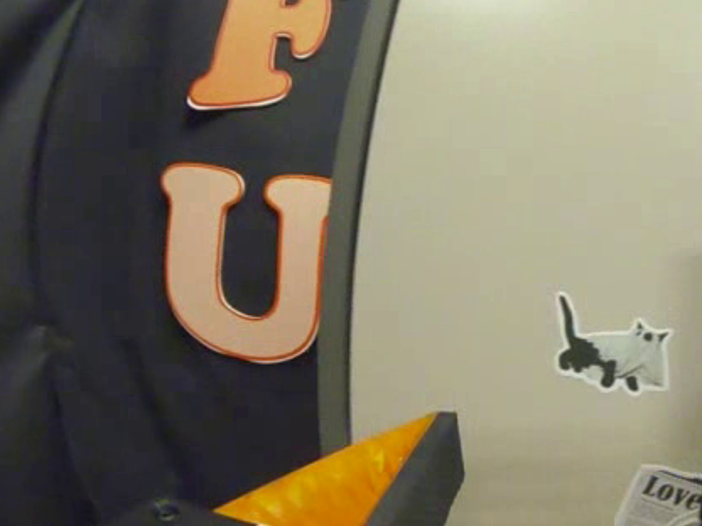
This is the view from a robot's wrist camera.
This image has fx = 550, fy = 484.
### How far away does pixel (169, 181) sit from the point where this was shot?
85.4 cm

### Compute the depth of pixel (238, 61) in camera coordinates.
83.9 cm

### For this image, determine the depth of pixel (309, 520).
10.4 cm

### Estimate the distance from the camera to pixel (162, 127).
86.3 cm

